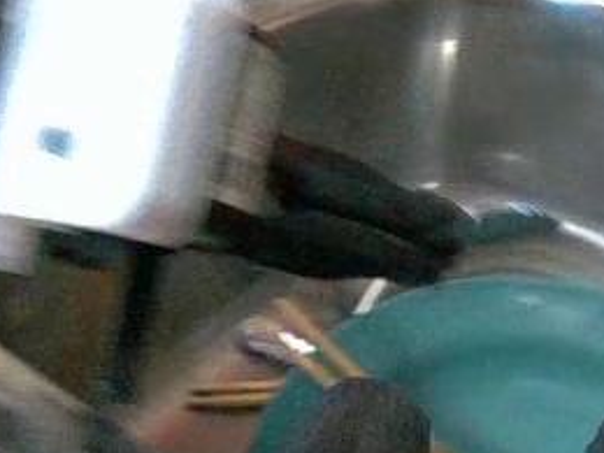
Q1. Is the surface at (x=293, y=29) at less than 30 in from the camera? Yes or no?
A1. yes

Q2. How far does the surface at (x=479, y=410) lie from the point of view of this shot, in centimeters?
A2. 39.7

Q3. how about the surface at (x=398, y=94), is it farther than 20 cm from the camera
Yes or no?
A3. yes

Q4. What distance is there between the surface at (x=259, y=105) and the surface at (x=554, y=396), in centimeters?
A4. 25.7

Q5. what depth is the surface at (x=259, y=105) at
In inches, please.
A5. 7.8

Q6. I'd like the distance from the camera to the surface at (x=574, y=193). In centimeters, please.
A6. 52.8

